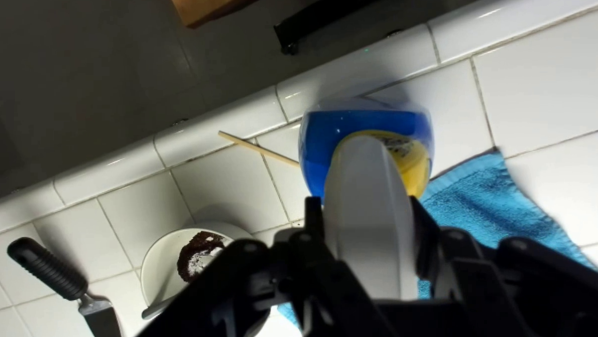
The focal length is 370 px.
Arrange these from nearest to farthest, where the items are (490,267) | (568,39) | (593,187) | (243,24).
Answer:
(490,267)
(568,39)
(593,187)
(243,24)

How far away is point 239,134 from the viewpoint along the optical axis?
15.77 inches

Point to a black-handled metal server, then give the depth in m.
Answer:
(68, 284), 0.467 m

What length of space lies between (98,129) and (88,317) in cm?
123.1

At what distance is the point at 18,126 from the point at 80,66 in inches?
17.25

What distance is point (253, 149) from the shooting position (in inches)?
15.83

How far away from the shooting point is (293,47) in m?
1.255

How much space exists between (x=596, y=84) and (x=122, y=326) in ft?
2.018

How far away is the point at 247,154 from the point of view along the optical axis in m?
0.405

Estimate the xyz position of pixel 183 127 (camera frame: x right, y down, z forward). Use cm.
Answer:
(-13.0, -4.6, 41.3)

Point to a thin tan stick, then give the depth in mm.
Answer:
[260,149], 399 mm

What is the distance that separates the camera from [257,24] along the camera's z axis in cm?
129.0

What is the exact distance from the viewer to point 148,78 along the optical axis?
1440mm

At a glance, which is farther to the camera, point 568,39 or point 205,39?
point 205,39

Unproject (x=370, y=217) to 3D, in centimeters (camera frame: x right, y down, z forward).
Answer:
(2.7, 1.9, 14.0)

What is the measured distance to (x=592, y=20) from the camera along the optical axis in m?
0.314

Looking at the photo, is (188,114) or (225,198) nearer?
(225,198)

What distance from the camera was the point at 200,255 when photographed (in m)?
0.435

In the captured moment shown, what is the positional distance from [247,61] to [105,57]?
1.955ft
